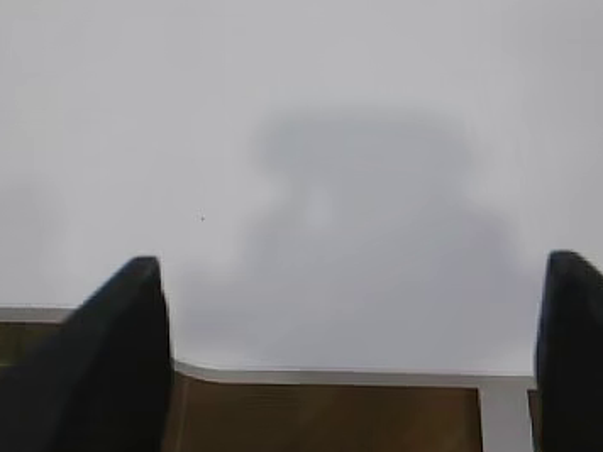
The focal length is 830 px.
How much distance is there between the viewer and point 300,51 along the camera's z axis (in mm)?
426

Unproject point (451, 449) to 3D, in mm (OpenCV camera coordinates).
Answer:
(183, 269, 1036)

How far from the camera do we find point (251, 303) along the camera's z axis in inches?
14.36

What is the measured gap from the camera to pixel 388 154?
39.7 cm

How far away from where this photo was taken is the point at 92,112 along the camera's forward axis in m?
0.409

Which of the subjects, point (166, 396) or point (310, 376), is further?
point (310, 376)

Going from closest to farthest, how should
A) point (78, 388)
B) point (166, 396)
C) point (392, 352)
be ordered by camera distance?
1. point (78, 388)
2. point (166, 396)
3. point (392, 352)

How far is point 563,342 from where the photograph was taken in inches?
4.30

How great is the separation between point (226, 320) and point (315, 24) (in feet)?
0.551

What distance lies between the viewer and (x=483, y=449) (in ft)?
3.394

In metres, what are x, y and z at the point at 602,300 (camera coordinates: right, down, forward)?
(0.037, 0.009, 0.102)

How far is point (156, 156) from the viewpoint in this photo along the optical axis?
0.397 meters

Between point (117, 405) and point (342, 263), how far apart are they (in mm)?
274

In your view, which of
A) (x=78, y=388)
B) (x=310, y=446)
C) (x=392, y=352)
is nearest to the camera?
(x=78, y=388)

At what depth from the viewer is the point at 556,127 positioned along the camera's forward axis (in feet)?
1.324

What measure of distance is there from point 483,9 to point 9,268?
270 millimetres

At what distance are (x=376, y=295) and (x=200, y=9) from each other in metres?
0.185

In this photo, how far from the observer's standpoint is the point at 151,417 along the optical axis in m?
0.114

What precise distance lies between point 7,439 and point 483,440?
1015 mm

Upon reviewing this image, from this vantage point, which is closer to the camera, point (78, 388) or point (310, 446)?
point (78, 388)

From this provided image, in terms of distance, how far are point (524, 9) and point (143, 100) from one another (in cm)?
20.9

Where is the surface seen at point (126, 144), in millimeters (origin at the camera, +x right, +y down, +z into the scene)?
(-83, -39, 400)

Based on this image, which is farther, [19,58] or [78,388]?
[19,58]
